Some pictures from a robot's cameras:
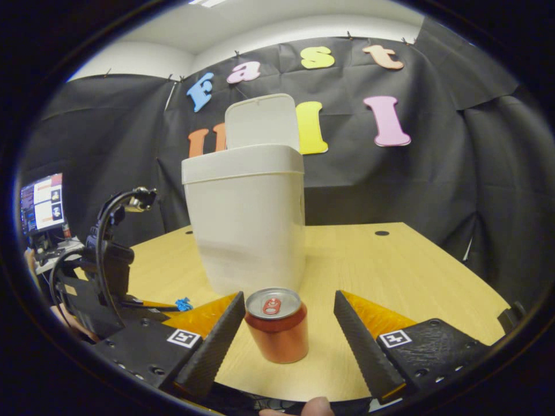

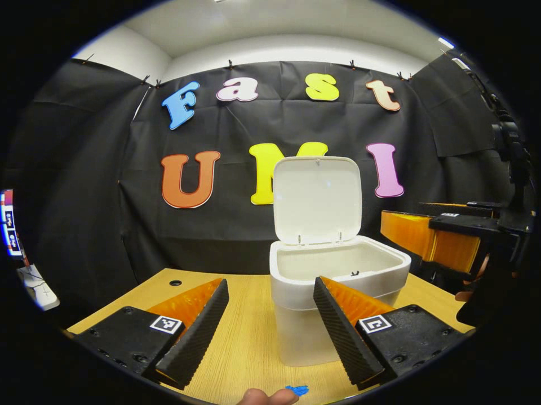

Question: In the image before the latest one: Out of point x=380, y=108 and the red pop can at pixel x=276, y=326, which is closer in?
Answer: It looks like the red pop can at pixel x=276, y=326 is nearer.

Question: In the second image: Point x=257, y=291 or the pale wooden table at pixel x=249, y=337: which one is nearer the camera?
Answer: The pale wooden table at pixel x=249, y=337 is in front.

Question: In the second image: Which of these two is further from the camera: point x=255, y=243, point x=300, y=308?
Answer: My answer is point x=255, y=243.

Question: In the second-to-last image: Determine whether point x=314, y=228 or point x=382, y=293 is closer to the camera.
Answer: Looks like point x=382, y=293.

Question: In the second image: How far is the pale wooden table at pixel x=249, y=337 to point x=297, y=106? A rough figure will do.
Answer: 100cm

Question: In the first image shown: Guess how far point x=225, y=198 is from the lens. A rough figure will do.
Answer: Around 27cm.

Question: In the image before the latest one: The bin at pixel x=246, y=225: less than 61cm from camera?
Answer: yes

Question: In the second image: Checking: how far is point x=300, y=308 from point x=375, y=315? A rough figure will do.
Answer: It comes to 12cm.

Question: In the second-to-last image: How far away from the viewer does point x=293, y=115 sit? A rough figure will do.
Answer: Close to 39cm.

